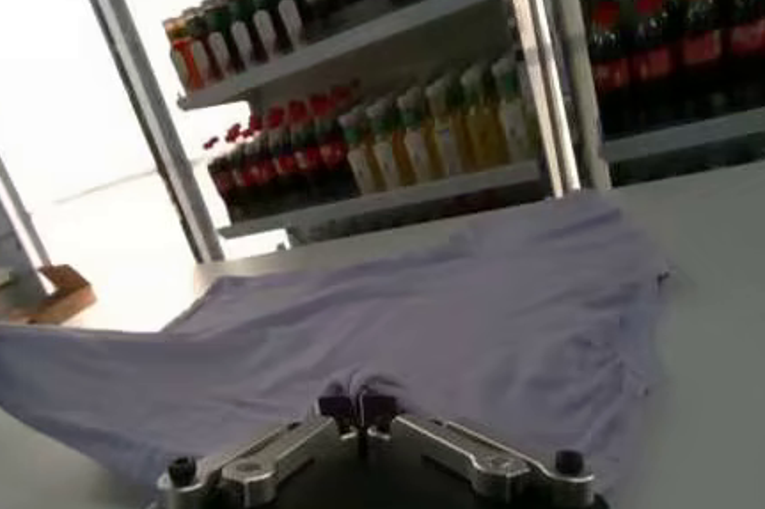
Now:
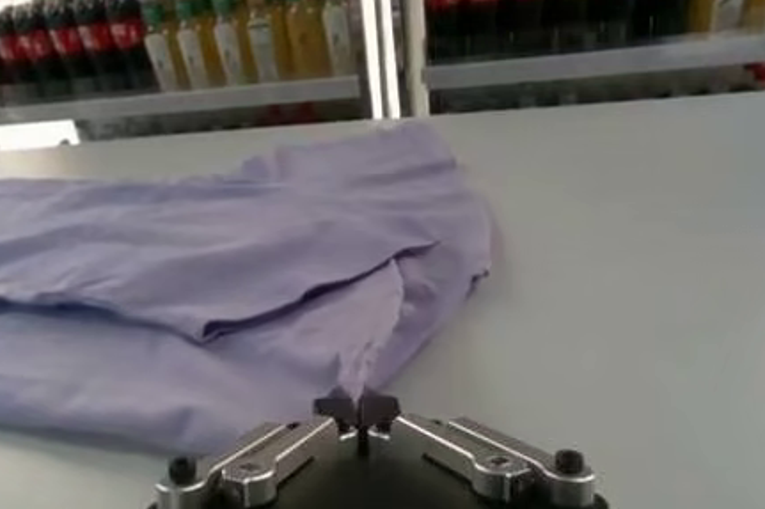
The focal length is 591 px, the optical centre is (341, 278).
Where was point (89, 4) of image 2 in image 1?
[302, 134]
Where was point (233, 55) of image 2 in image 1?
[422, 158]
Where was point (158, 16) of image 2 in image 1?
[357, 135]
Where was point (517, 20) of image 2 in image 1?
[692, 87]
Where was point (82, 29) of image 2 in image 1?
[297, 154]
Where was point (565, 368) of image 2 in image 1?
[740, 375]
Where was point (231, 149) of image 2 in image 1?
[436, 236]
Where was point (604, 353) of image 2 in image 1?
out of view
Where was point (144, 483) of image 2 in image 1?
hidden
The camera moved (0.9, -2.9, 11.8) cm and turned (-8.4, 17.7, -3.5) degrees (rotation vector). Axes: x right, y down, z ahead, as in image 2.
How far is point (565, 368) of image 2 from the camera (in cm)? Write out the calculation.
Same point in image 1: (740, 375)
Lens distortion: small
Without the rotation = (740, 375) rotated by (8.4, -17.7, 3.5) degrees = (508, 295)
Shift in y = 295 - 368 = -73 px
Pixels from centre = 295 - 278 = 17 px
Depth = (focal length * move down - pixels from centre * move ahead) / shift = (591 * (-2.9) - 17 * 11.8) / (-73) = (-1713.9 - 200.6) / (-73) = -1914.5 / (-73) = 26.2 cm
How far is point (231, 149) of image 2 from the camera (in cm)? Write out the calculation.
Same point in image 1: (436, 236)
Lens distortion: small
Without the rotation = (436, 236) rotated by (8.4, -17.7, 3.5) degrees = (257, 147)
Shift in x = 257 - 231 = 26 px
Pixels from centre = 257 - 341 = -84 px
Depth = (focal length * move right - pixels from centre * move ahead) / shift = (591 * 0.9 - (-84) * 11.8) / 26 = (531.9 - (-991.2)) / 26 = 1523.1 / 26 = 58.6 cm
